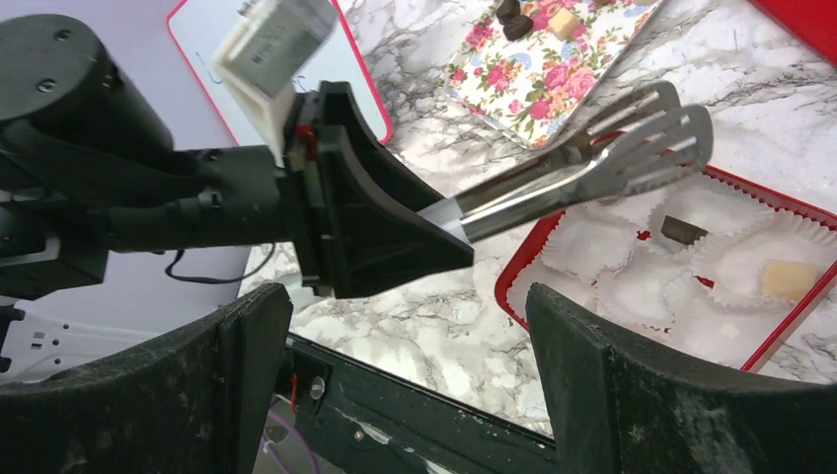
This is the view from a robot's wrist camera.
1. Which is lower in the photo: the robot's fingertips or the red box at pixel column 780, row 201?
the robot's fingertips
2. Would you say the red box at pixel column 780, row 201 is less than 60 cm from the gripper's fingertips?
yes
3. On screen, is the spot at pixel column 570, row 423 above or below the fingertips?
below
